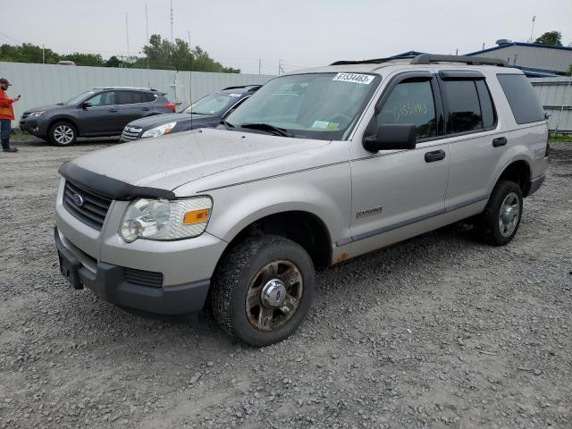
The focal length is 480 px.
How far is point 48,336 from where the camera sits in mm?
3252

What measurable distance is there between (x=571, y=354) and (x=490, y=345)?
1.62ft

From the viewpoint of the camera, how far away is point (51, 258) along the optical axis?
4605 mm

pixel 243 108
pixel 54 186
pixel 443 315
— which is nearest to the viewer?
pixel 443 315

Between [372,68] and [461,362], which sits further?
[372,68]

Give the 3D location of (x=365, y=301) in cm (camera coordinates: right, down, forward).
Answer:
(63, 70, 385)

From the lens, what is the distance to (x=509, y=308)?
375cm

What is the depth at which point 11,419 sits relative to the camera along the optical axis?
2475 mm

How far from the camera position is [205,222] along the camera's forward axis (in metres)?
2.67

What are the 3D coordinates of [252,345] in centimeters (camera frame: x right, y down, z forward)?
(-21, 84, 308)

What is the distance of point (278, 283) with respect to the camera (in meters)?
3.05

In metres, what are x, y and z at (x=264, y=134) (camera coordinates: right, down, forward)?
(-0.16, -0.60, 3.62)

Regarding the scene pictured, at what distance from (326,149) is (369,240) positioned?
810 mm

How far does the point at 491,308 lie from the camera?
3750 millimetres

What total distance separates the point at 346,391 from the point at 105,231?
1.64 metres

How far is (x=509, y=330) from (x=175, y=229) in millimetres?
2443

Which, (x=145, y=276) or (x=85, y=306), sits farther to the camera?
(x=85, y=306)

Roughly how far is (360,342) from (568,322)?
5.27 ft

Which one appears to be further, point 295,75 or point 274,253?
point 295,75

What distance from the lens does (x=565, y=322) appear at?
11.6 ft

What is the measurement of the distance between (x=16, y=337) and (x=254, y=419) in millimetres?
1803

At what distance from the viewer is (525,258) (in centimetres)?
484

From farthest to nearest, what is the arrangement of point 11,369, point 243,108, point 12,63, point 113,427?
point 12,63 → point 243,108 → point 11,369 → point 113,427
